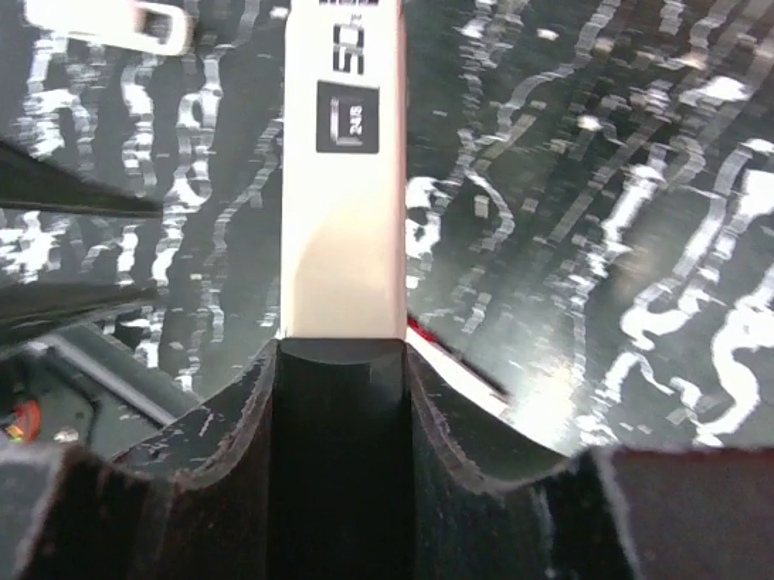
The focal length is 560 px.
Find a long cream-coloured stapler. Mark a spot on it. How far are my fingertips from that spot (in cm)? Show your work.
Where the fingertips would meet: at (343, 359), depth: about 14.9 cm
Long cream-coloured stapler: at (343, 153), depth: about 13.7 cm
Ahead = object depth - fingertip depth = 13.7 - 14.9 = -1.2 cm
Right of the fingertips: about 0.0 cm
Down from the fingertips: about -5.2 cm
Distance = sqrt(ahead^2 + right^2 + down^2) = sqrt((-1.2)^2 + 0.0^2 + (-5.2)^2) = 5.3 cm
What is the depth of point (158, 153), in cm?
38.2
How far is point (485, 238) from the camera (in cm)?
29.7
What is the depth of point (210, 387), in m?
0.389
